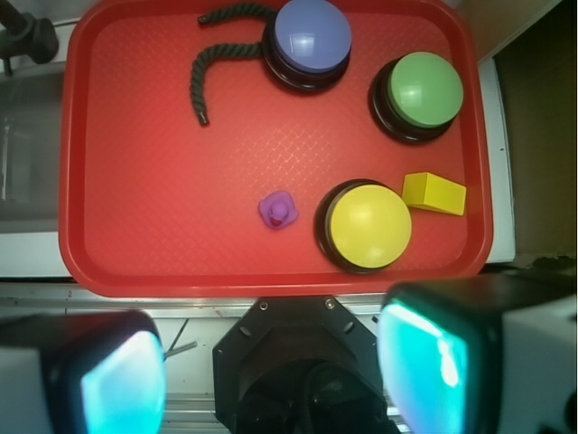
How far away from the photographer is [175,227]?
0.915 ft

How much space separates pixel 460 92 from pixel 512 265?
191 millimetres

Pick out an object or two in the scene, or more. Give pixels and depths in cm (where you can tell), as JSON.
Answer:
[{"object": "red tray", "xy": [145, 199], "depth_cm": 28.0}, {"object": "green-topped button", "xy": [419, 93], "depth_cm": 25.9}, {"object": "dark green rope", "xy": [216, 54]}, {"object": "yellow block", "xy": [435, 193], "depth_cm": 26.6}, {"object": "tiny purple rubber duck", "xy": [278, 210], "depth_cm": 25.5}, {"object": "yellow-topped button", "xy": [367, 226], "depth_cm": 24.6}]

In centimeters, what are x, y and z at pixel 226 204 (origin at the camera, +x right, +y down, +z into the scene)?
(-4.6, -1.6, 28.2)

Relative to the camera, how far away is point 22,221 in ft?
0.929

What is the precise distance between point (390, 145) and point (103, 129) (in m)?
0.281

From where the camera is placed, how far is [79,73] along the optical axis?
27.4 centimetres

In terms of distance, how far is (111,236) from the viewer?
27.7 cm

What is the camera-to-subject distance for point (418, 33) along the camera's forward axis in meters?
0.297

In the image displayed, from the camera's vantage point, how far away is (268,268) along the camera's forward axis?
278 mm

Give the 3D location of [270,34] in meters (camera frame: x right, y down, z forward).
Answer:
(-0.004, -0.170, 0.265)

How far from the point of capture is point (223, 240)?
27.9cm

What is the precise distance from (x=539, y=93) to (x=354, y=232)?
9.04 inches

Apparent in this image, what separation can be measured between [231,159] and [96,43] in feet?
0.613

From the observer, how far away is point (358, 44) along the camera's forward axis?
294mm
